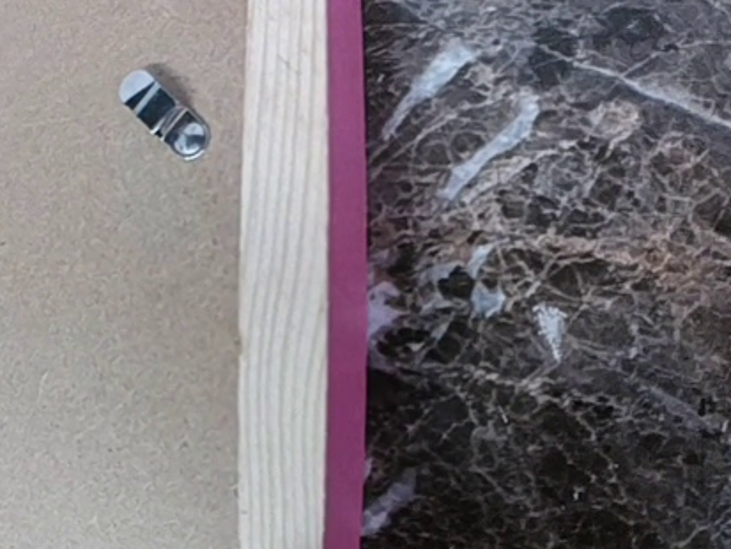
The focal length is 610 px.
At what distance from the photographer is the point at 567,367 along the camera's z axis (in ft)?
0.308

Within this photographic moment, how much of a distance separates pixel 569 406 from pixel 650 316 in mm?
20

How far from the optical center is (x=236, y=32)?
0.368 feet

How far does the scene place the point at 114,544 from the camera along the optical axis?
10.7cm

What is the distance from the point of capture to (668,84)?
9.3 cm

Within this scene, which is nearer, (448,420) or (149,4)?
(448,420)

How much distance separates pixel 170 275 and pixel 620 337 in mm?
81

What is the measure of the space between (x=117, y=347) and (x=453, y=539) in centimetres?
7.3

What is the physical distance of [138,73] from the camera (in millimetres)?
115

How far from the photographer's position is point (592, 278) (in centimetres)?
9.4

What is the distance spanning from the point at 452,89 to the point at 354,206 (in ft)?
0.094

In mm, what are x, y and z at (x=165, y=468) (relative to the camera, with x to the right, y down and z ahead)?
(-37, 36, 106)

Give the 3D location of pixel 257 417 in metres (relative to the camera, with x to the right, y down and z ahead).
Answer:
(-0.016, 0.021, 0.087)

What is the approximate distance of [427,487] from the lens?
0.098m

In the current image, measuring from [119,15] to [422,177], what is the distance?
3.15 inches

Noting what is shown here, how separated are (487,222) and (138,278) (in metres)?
0.066

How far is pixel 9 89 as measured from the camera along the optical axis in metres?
0.131

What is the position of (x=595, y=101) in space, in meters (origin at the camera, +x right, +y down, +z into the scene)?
(0.040, -0.030, 0.097)

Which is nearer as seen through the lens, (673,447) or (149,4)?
(673,447)

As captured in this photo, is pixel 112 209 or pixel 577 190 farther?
pixel 112 209

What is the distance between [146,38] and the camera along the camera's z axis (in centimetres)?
11.9
